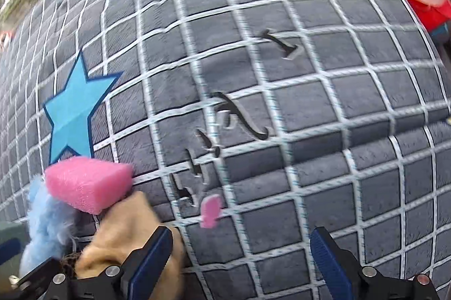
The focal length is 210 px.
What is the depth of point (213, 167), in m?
0.136
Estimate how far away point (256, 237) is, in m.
0.139
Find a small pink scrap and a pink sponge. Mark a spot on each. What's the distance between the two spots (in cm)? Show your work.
Small pink scrap: at (211, 205), depth: about 14.0 cm
Pink sponge: at (100, 184), depth: about 12.0 cm
Gap in the image plane: about 7.9 cm
Depth gap = 14.0 - 12.0 = 2.0 cm
Distance = sqrt(gap in the image plane^2 + depth gap^2) = sqrt(7.9^2 + 2.0^2) = 8.1 cm
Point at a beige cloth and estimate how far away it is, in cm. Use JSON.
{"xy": [130, 223], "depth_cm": 12.8}
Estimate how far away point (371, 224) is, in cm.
13.1
